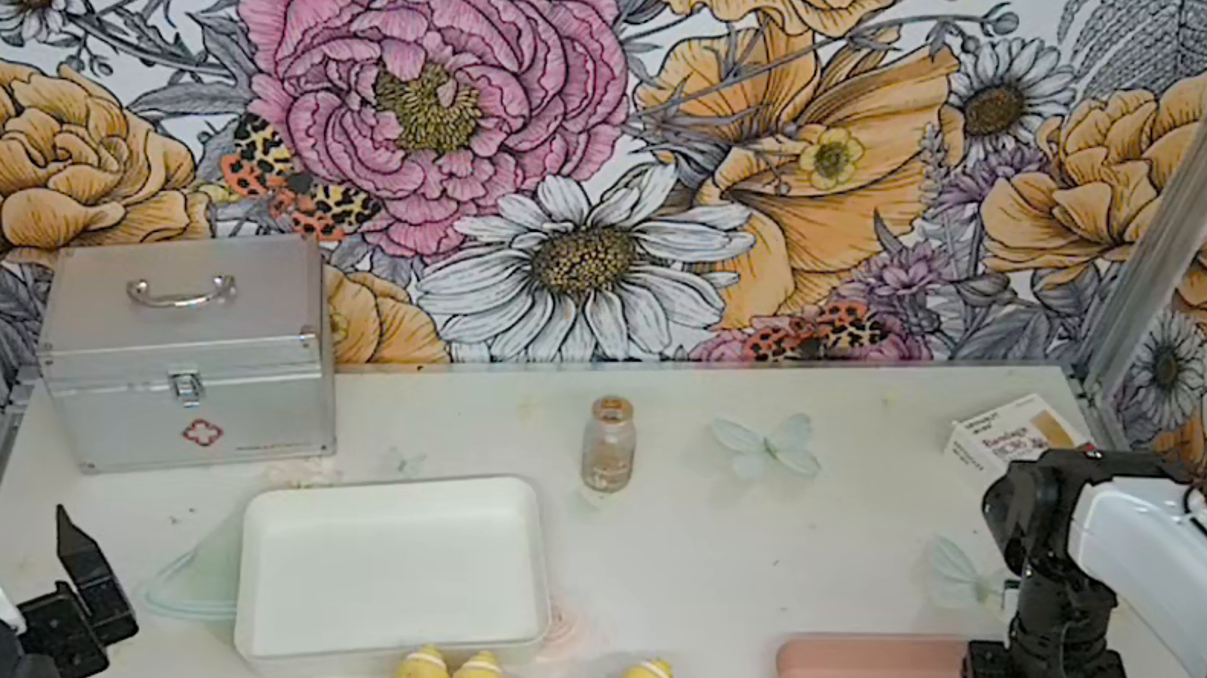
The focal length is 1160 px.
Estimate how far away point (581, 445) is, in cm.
112.4
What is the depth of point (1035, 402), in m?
1.155
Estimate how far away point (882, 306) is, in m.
1.224
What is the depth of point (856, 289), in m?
1.204
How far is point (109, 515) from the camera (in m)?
1.120
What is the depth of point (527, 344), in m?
1.265
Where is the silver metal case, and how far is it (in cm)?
(152, 355), 105.8 cm
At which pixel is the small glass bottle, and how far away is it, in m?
(608, 442), 1.111 m
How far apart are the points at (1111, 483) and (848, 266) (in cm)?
54.9
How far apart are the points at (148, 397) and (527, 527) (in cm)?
37.2
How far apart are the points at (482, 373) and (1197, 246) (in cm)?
71.7
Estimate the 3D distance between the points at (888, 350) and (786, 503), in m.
0.264
